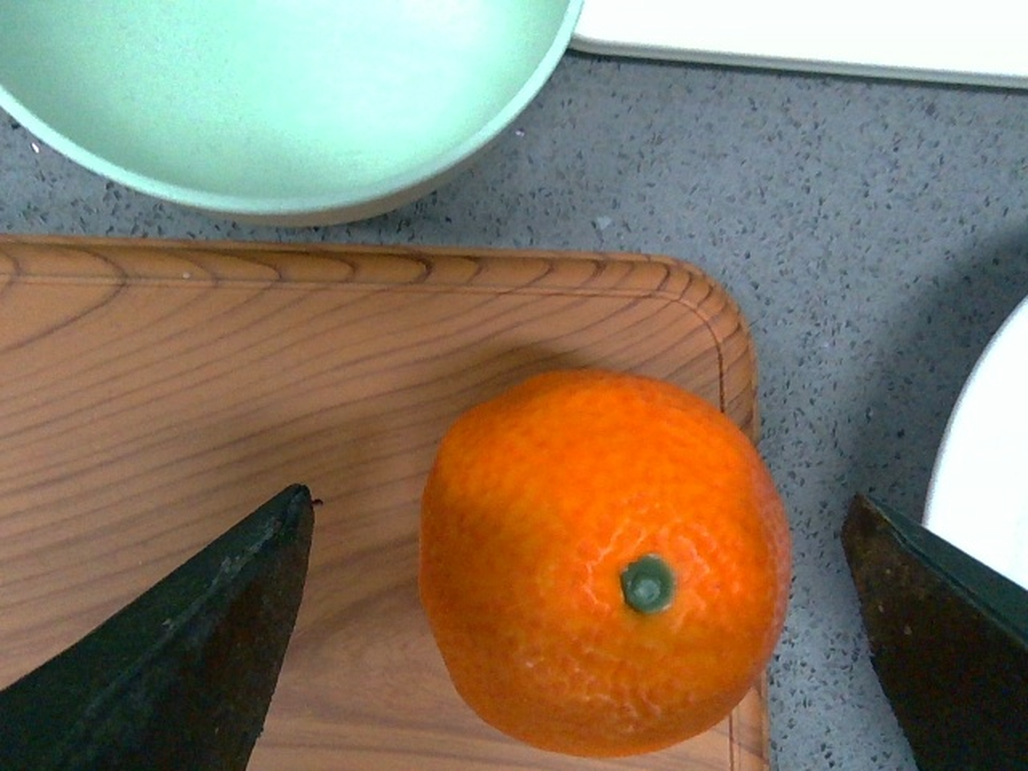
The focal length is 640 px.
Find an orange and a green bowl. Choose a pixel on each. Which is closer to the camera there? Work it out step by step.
Orange: pixel (601, 562), depth ~ 9.8 cm
Green bowl: pixel (272, 95), depth ~ 17.2 cm
Comparison: 9.8 < 17.2
Closer to the camera: orange
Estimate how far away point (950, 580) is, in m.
0.078
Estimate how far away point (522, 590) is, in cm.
9.8
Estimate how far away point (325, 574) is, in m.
0.158
